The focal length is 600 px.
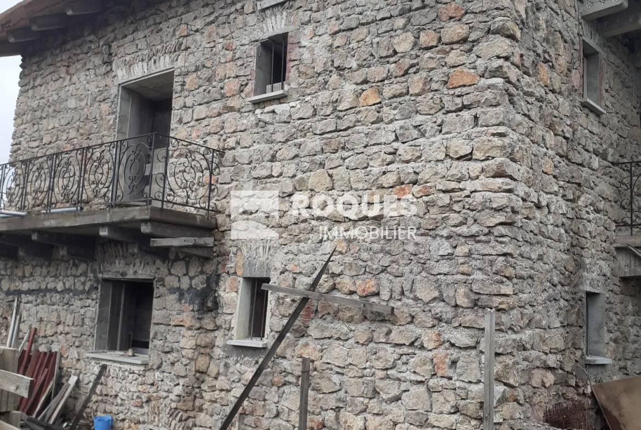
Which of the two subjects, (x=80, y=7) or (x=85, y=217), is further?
(x=80, y=7)

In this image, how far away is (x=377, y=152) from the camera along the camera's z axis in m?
5.97

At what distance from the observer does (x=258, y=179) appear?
6875 millimetres

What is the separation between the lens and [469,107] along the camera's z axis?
5.51 m

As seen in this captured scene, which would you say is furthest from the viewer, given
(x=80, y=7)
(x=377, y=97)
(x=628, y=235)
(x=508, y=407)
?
(x=80, y=7)

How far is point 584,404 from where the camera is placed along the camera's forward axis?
6180mm

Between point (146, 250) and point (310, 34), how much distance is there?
3.31 meters

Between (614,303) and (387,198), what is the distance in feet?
10.8

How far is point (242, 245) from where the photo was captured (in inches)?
271

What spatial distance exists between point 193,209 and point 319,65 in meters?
2.36

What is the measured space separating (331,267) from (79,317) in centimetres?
430

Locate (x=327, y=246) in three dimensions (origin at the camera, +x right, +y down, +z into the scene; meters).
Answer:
(0.08, 0.32, 6.19)

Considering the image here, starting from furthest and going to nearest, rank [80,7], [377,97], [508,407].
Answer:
[80,7]
[377,97]
[508,407]

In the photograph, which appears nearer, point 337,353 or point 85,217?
point 337,353

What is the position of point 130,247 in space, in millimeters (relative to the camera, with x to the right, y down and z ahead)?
(-2412, 410, 7652)

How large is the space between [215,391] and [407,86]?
3.94 metres

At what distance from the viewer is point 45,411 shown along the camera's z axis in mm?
8250

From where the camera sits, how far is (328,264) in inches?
242

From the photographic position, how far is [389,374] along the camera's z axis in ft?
18.3

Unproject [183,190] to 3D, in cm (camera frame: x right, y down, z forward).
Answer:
(-170, -31, 748)

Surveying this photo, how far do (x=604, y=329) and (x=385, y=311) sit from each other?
2.85m

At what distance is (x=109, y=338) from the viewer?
8359 millimetres
